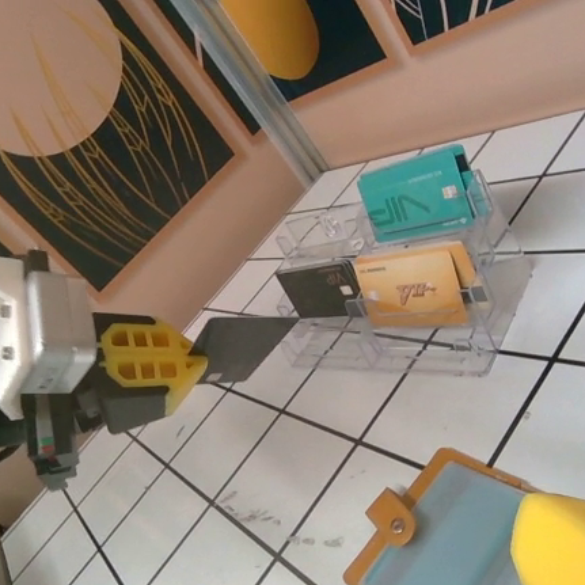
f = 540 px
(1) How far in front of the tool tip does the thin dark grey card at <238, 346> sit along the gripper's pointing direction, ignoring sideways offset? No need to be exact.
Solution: 21 cm
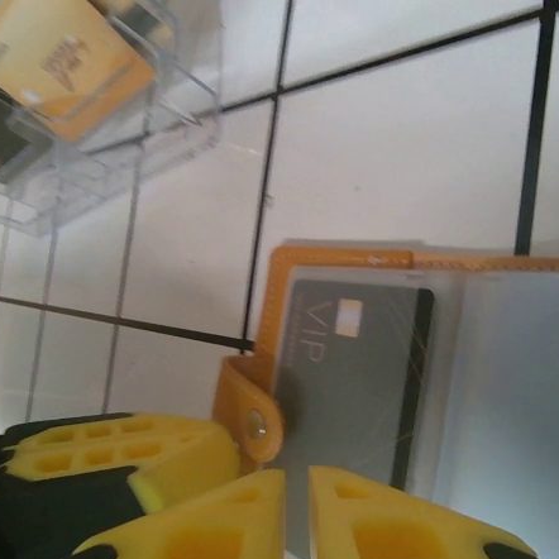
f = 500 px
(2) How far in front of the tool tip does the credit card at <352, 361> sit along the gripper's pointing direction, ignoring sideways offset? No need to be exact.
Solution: 6 cm
